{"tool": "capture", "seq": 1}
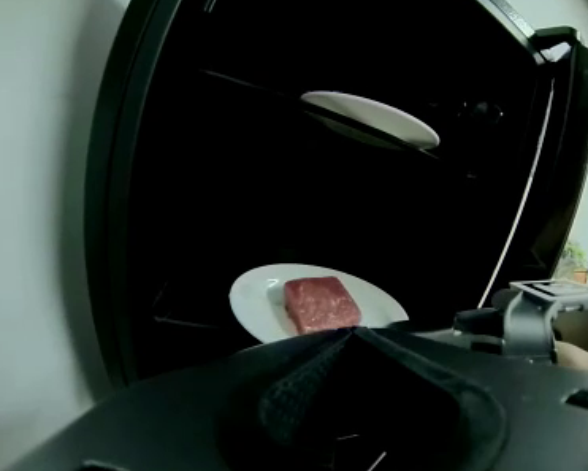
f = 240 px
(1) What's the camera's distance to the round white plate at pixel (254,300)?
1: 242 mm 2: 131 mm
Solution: 1
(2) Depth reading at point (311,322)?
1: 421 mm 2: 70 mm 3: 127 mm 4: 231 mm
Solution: 4
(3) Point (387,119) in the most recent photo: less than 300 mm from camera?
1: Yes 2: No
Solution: 1
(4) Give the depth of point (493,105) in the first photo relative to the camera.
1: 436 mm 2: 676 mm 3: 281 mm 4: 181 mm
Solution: 4
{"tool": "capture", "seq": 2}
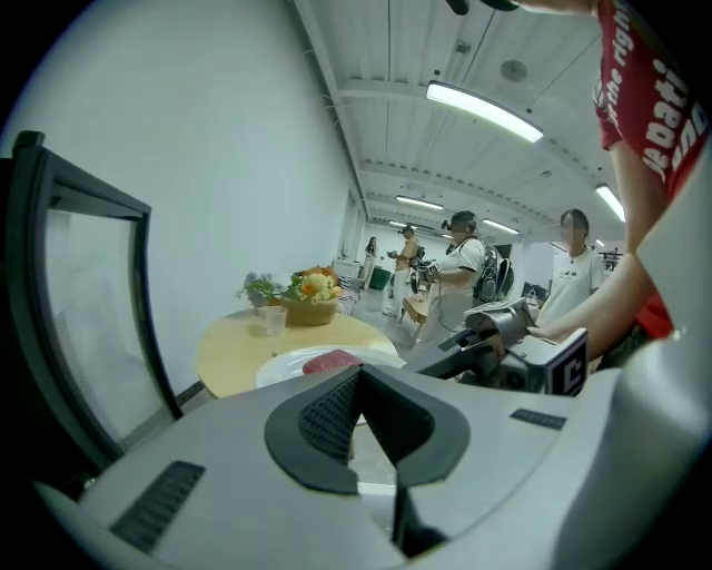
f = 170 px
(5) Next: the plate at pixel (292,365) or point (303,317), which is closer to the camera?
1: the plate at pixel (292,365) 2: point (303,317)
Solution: 1
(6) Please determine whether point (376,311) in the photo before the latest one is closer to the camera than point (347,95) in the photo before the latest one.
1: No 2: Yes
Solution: 1
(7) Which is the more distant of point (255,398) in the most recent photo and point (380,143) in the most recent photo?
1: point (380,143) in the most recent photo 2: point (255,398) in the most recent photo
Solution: 1
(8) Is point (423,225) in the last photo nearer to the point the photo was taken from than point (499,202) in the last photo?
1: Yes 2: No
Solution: 2
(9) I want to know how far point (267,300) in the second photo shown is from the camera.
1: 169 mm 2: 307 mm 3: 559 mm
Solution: 3
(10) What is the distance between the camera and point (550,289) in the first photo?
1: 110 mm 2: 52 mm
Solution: 1
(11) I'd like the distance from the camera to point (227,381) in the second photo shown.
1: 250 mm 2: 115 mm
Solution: 1
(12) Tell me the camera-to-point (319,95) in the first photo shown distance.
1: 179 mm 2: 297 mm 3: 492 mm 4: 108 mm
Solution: 1
